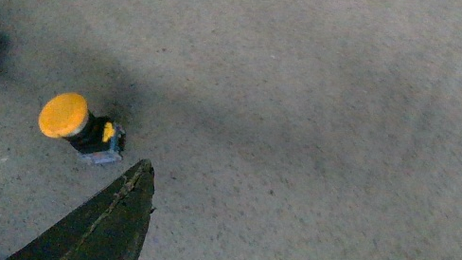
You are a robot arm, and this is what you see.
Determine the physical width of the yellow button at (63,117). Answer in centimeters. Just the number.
3.6

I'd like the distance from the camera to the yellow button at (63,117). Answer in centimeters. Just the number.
28.6

